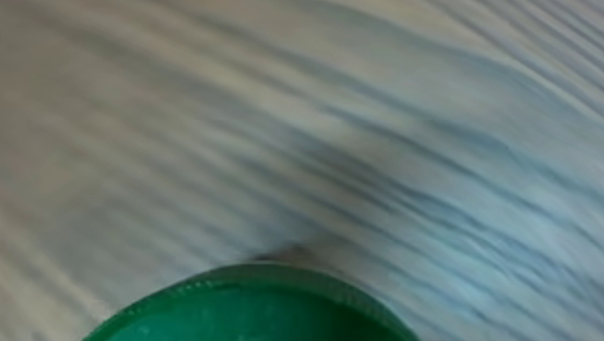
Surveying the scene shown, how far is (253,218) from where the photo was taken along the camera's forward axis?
0.543 ft

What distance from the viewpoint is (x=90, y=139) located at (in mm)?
172

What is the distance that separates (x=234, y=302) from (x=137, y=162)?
4.13 inches

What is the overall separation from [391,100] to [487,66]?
0.087ft

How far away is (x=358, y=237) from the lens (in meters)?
0.163

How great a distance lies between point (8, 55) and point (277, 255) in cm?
10.0

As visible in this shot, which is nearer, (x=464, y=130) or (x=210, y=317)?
(x=210, y=317)

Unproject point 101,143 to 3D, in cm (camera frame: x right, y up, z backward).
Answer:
(-5.7, 0.8, -17.1)

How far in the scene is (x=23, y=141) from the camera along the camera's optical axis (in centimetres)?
17.3

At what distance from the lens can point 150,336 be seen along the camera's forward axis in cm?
7.4

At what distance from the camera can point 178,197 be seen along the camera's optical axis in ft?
0.550

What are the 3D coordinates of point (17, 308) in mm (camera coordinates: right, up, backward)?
(-82, -39, -166)

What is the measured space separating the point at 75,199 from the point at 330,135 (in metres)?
0.074

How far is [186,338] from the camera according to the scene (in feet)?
0.241

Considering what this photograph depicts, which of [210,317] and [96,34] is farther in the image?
[96,34]

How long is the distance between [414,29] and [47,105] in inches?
4.18

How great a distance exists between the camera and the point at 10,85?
176 mm

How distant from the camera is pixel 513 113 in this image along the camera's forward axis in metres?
0.165

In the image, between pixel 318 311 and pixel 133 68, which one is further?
pixel 133 68

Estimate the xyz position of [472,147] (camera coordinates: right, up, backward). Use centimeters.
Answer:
(4.5, 0.6, -16.4)

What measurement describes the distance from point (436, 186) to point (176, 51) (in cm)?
8.1
